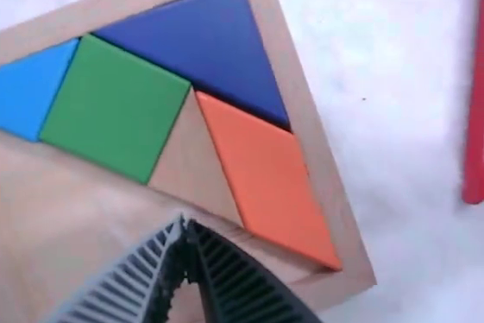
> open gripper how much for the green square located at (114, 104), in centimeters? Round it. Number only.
4
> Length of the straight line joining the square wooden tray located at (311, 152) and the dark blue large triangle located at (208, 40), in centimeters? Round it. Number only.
5
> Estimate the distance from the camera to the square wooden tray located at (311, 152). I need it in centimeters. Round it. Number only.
13
